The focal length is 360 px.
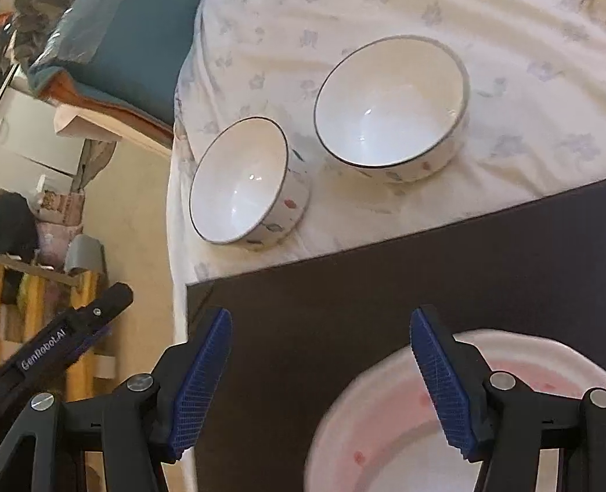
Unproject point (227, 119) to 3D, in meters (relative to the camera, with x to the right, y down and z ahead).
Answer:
(-0.087, -0.142, 0.382)

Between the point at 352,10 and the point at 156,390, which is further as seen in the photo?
the point at 352,10

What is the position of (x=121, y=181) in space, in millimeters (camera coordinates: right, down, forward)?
(-929, -310, 1635)

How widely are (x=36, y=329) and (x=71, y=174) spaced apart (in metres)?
1.305

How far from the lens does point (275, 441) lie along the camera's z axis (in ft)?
0.857

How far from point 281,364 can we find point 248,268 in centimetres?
9.2

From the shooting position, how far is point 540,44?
0.668 ft

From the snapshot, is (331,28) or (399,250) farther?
(331,28)

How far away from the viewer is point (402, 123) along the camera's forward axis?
0.864 feet

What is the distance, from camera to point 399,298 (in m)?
0.236

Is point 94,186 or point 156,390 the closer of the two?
point 156,390

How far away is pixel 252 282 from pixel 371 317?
0.117 m

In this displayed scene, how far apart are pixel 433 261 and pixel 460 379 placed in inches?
6.35

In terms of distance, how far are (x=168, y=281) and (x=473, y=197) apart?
111.8 cm

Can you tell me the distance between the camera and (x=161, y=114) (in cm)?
44.0

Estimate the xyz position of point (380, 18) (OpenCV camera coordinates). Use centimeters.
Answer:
(7.6, -22.7, 30.0)

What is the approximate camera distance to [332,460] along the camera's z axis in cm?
19.1

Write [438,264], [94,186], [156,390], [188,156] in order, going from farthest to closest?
[94,186] > [188,156] > [438,264] > [156,390]

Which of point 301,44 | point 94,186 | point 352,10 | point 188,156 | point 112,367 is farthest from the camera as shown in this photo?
point 94,186

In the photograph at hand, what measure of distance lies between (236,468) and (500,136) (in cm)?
34.8

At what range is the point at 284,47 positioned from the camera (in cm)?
36.3

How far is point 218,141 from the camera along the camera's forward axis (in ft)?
1.030

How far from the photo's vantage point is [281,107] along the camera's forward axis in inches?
13.53
